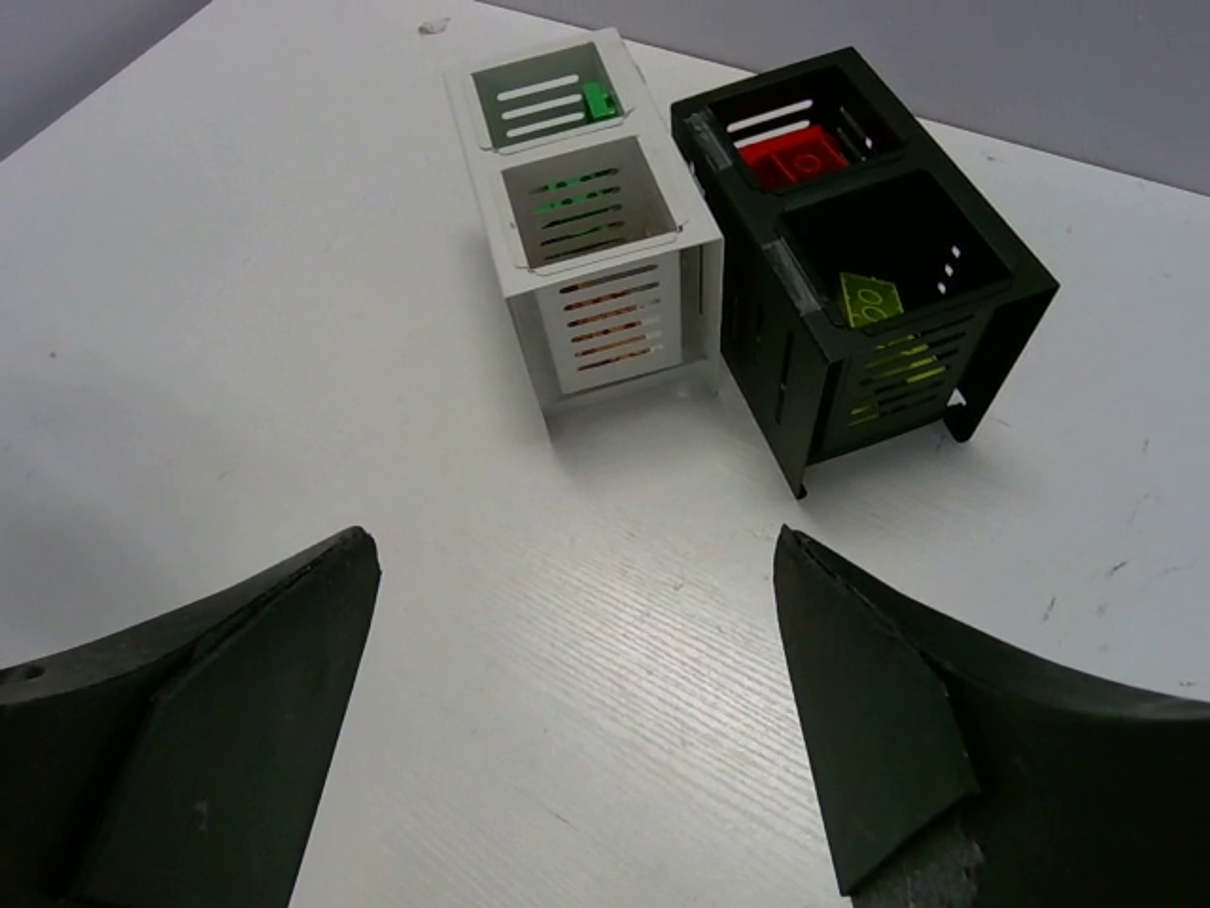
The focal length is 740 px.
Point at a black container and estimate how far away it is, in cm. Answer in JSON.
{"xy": [855, 197], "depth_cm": 35.4}
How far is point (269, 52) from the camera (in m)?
0.712
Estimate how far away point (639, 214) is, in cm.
42.8
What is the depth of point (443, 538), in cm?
43.1
